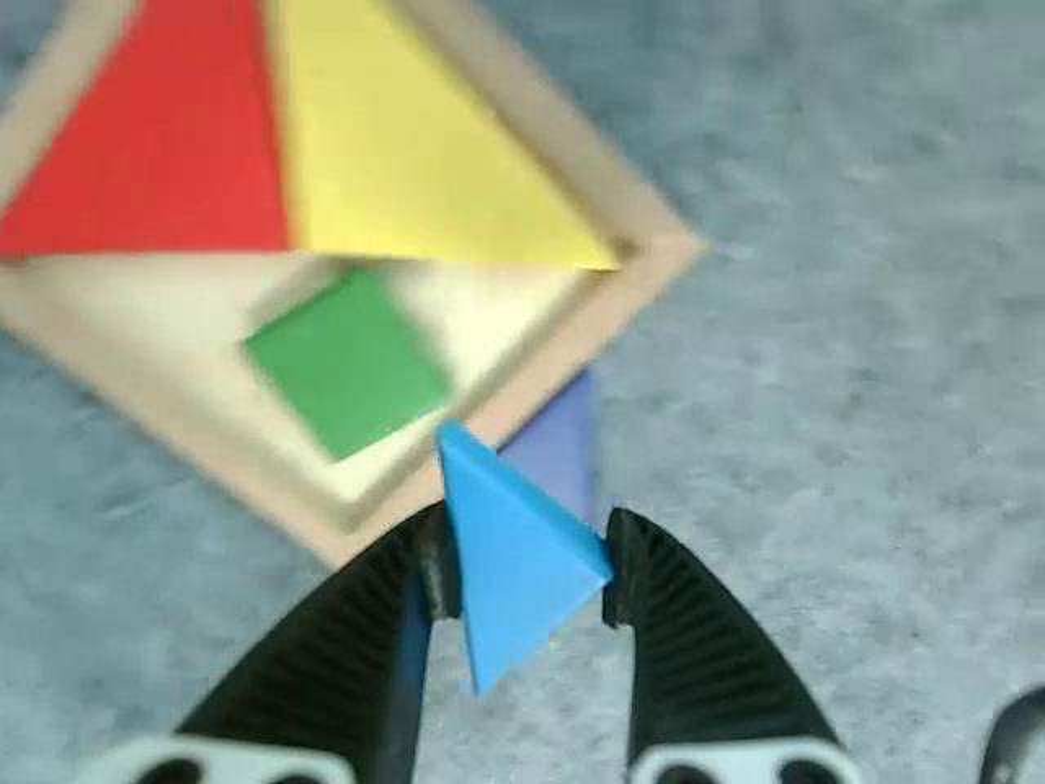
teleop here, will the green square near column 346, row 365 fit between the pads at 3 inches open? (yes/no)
yes
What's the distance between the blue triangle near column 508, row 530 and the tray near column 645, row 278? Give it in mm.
71
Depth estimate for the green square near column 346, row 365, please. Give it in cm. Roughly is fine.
17
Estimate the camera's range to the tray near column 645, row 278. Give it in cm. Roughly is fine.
16
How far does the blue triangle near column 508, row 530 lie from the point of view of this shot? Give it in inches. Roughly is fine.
5
